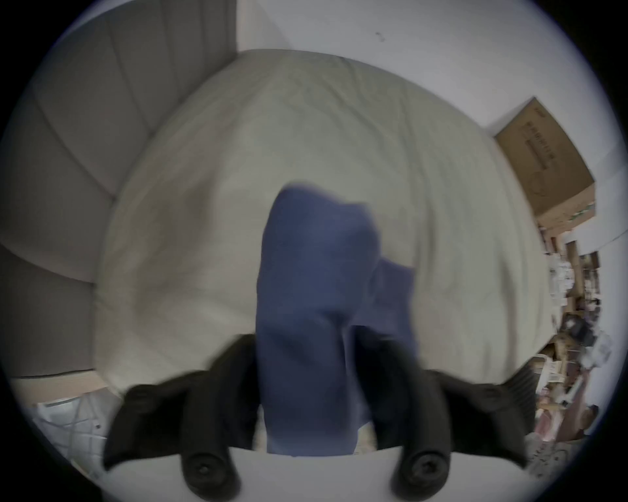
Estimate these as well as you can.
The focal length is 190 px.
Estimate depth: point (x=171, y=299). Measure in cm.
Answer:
I'd estimate 18.4 cm.
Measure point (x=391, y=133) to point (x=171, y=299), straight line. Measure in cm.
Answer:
About 50.2 cm apart.
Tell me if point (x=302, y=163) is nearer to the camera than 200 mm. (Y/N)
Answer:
N
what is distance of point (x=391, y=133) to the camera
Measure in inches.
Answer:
It's roughly 13.3 in from the lens.
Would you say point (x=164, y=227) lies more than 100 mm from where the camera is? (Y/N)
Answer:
Y
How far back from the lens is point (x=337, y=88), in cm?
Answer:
Point (x=337, y=88) sits about 37.0 cm away.
